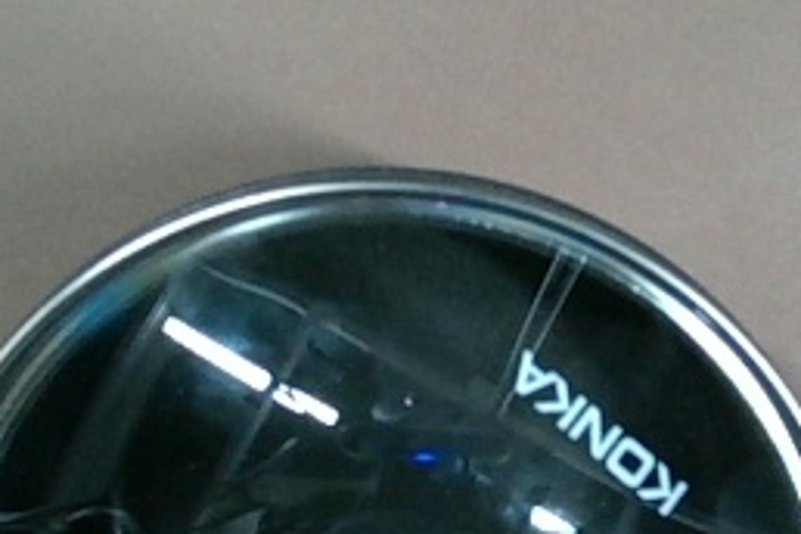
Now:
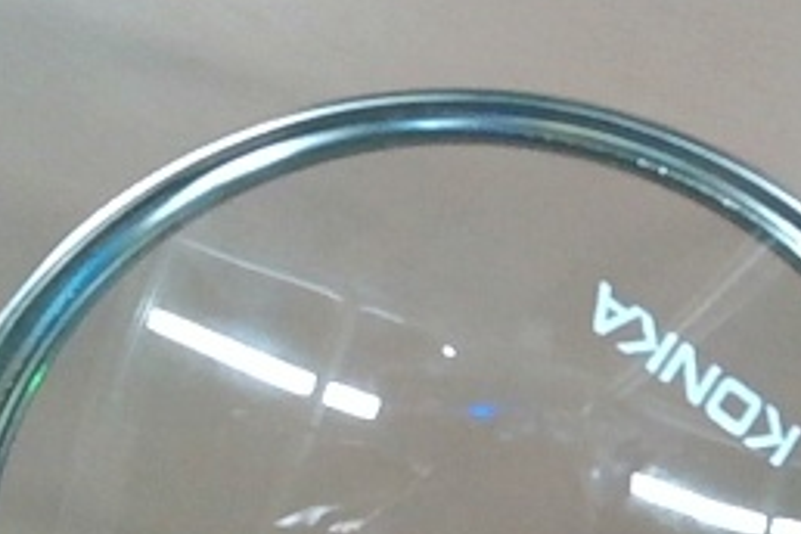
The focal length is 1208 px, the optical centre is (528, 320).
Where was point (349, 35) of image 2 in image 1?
out of view
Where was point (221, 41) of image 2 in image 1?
out of view
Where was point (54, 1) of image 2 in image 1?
out of view
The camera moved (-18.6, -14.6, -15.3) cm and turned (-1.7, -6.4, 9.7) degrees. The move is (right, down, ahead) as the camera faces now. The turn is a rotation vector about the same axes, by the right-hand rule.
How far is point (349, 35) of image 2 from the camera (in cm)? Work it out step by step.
Same point in image 1: out of view, so can't triangulate
Estimated depth ≈ 42.3 cm
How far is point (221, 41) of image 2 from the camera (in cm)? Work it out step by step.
Same point in image 1: out of view, so can't triangulate
Estimated depth ≈ 42.6 cm
